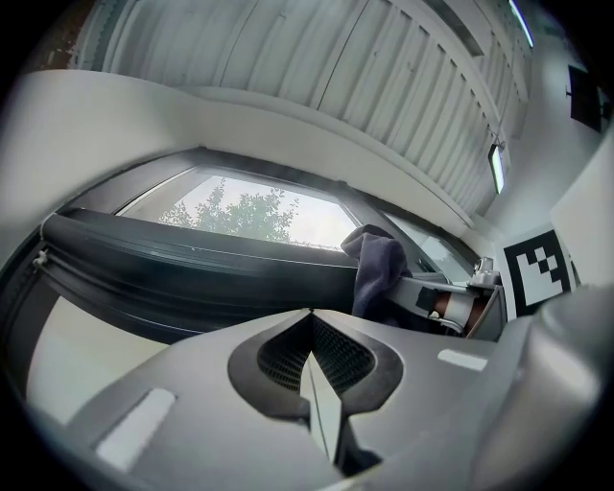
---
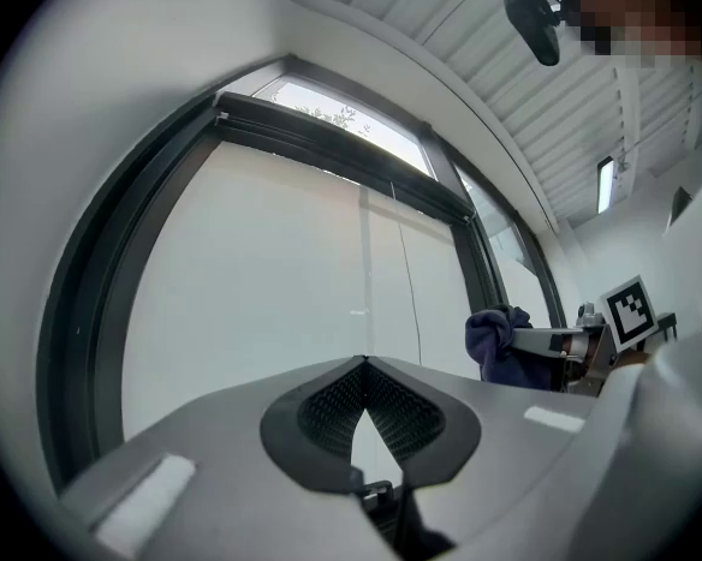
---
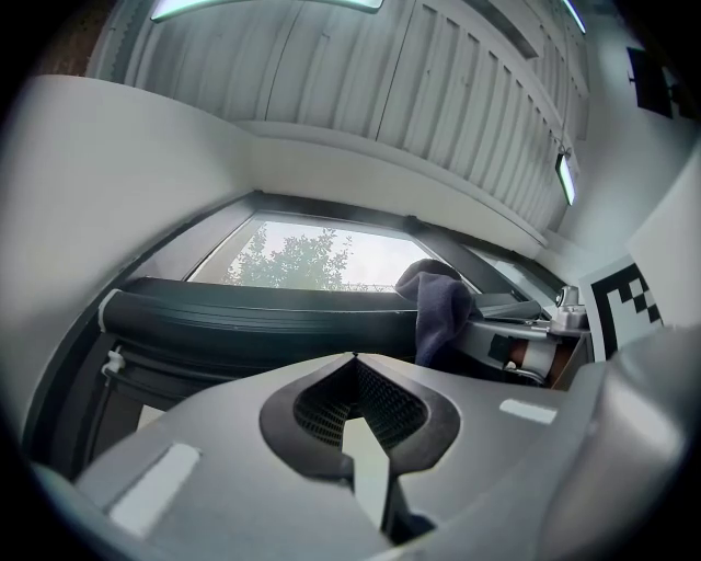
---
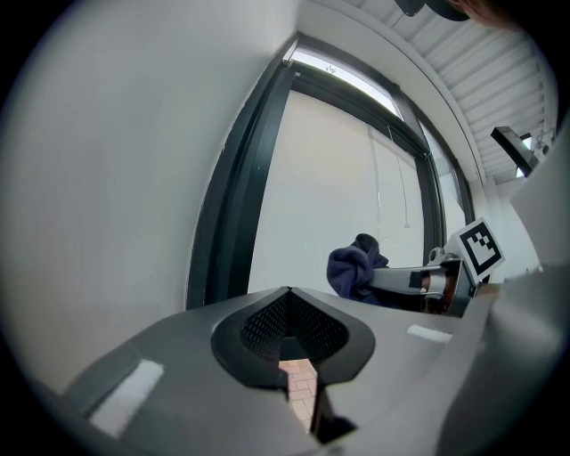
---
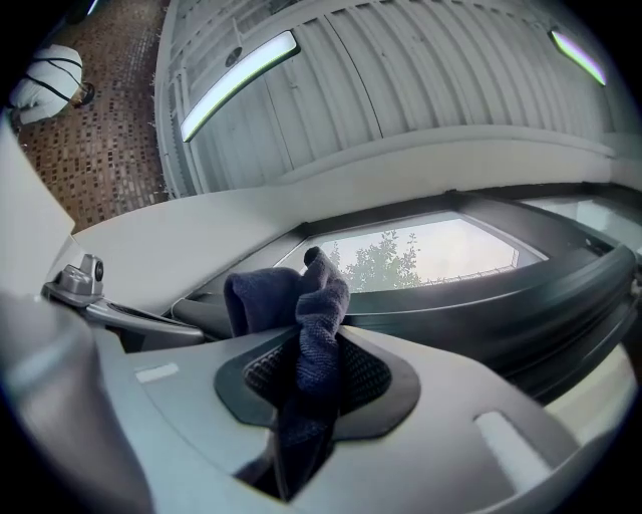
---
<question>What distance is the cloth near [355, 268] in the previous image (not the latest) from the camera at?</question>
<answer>14.6 cm</answer>
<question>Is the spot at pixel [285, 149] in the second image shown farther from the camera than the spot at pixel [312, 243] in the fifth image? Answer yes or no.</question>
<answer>no</answer>
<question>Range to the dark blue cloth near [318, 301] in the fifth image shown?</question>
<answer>9.4 cm</answer>
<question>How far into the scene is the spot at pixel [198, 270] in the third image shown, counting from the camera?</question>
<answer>31.1 cm</answer>
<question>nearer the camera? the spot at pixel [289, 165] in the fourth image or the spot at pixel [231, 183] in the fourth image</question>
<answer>the spot at pixel [231, 183] in the fourth image</answer>
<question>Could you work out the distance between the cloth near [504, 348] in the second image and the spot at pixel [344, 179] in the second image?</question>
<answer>51.5 cm</answer>
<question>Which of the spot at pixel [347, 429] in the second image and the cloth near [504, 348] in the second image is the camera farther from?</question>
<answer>the cloth near [504, 348] in the second image</answer>
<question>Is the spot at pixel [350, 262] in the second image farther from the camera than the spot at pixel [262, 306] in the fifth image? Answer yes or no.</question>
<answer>yes</answer>
